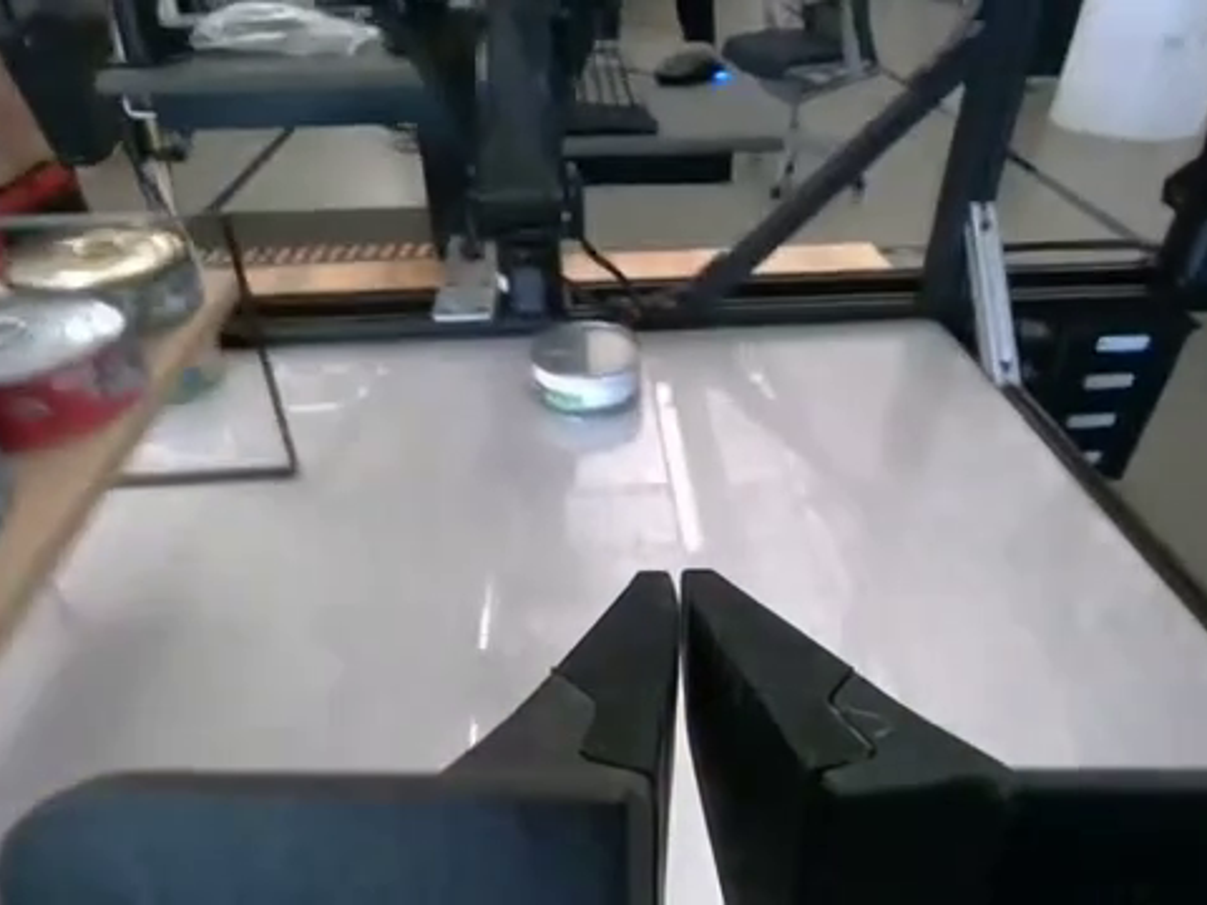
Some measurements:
From the image, the width of the plain silver-lidded round tin at 587,350 is estimated at 78 millimeters.
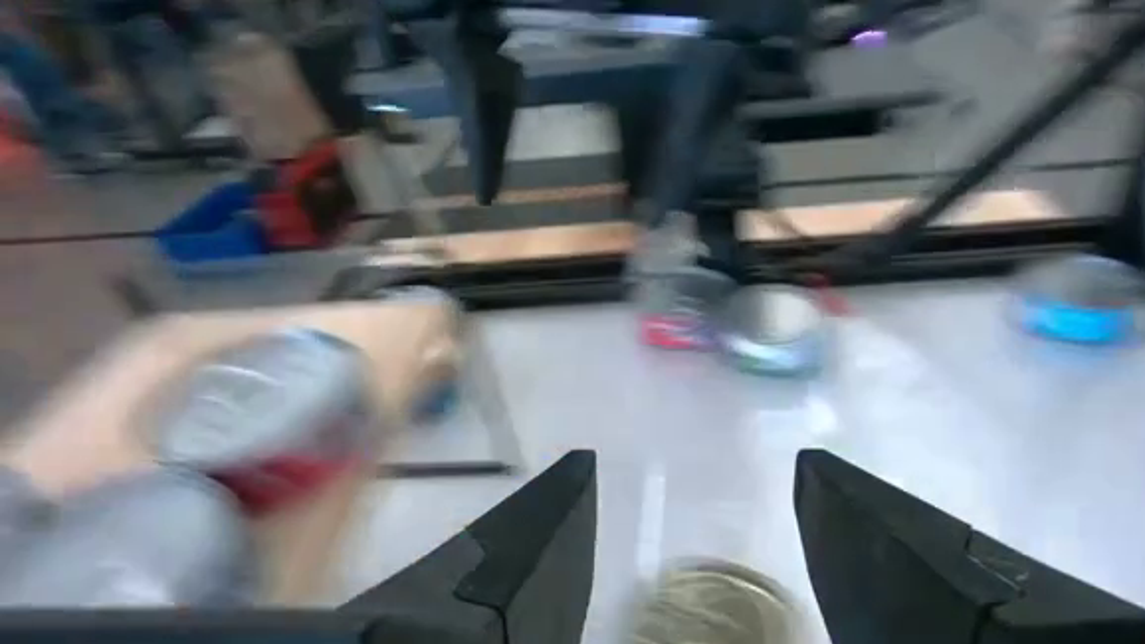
From the image, the width of the silver tin at 773,320 is estimated at 87 millimeters.
